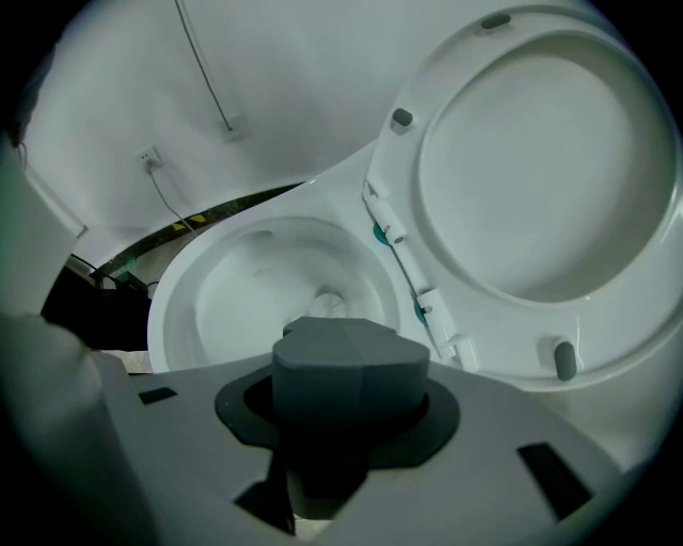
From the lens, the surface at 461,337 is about 161 mm away.
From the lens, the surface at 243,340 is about 280 mm away.
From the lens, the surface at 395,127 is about 179 mm away.
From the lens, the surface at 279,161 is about 593 mm away.
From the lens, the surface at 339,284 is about 350 mm away.
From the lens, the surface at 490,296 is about 130 mm away.
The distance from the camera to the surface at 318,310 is 444 mm.
